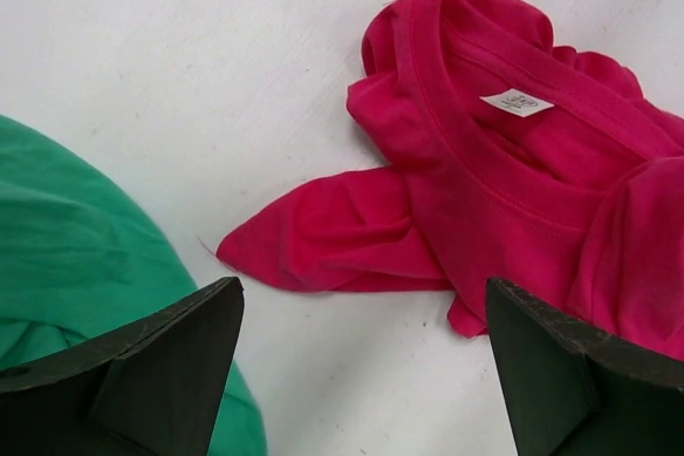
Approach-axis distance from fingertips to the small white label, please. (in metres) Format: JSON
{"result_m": 0.114}
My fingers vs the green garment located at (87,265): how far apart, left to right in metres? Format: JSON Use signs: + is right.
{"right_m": -0.179}
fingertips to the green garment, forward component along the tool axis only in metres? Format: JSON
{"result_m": 0.087}
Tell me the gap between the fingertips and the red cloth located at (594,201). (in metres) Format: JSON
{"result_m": 0.134}
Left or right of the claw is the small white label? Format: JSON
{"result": "right"}
